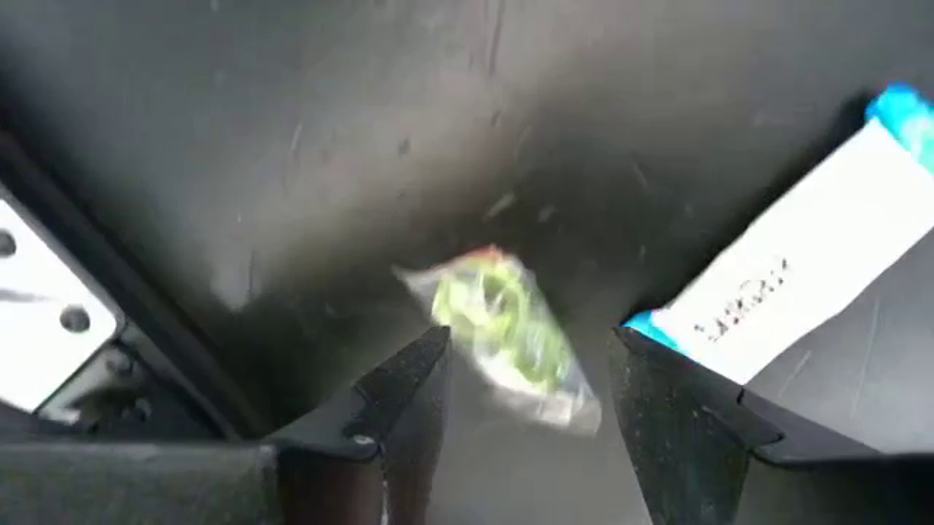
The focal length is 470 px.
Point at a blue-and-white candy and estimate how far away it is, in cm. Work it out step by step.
Pixel: (790, 277)
Endpoints: (771, 207), (853, 299)
Size in the image = √((853 - 771)² + (299 - 207)²) = 123 px
Physical size ≈ 3.5 cm
Distance from the camera = focal length · physical size / size in the image = 470 · 3.5 / 123 = 13.4 cm
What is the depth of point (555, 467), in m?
0.17
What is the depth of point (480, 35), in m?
0.13
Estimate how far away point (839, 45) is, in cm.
12.1
